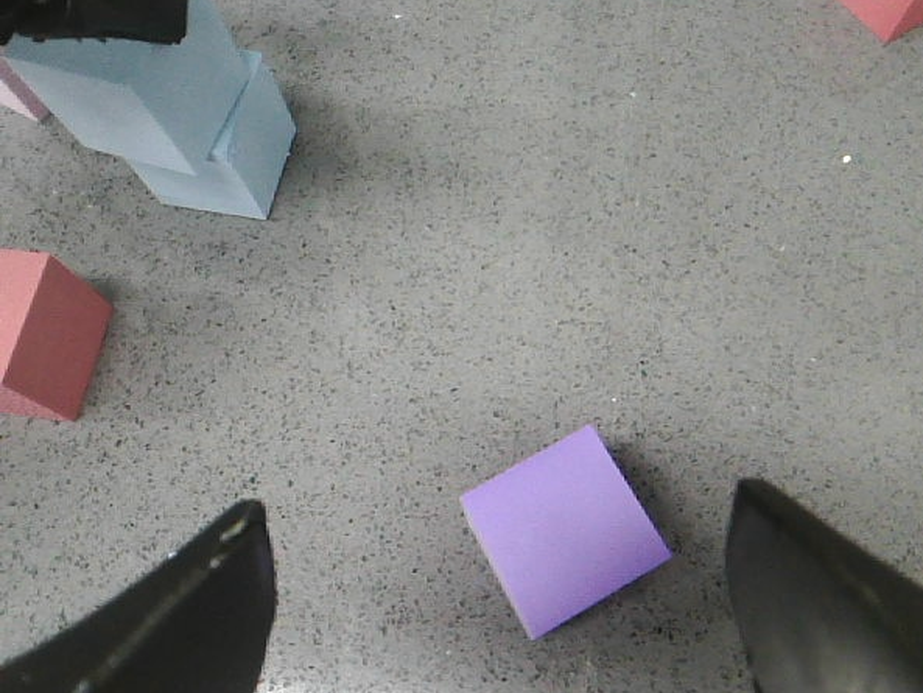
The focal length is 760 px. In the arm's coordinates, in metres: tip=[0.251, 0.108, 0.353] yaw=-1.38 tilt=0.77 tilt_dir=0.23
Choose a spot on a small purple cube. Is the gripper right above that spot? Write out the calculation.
Small purple cube: at (565, 534)
Where the gripper would land: (532, 623)
Offset right in the image ~ 0.014 m
Offset up in the image ~ 0.031 m
Image right, in the arm's axes = (cos(yaw), sin(yaw)) = (cos(-1.38), sin(-1.38)) = (0.190, -0.982)
Image up, in the arm's axes = (-sin(yaw), cos(yaw)) = (0.982, 0.190)
Move = offset right * image right + offset up * image up = 0.014 * (0.190, -0.982) + 0.031 * (0.982, 0.190) = (0.033, -0.008) m
Target = tip + move = (0.251, 0.108) + (0.033, -0.008) = (0.284, 0.100) m
Length of the move = sqrt(0.033**2 + (-0.008)**2) = 0.034 m
Lined up (within 0.02 m)? 0.034 >= 0.02, so no
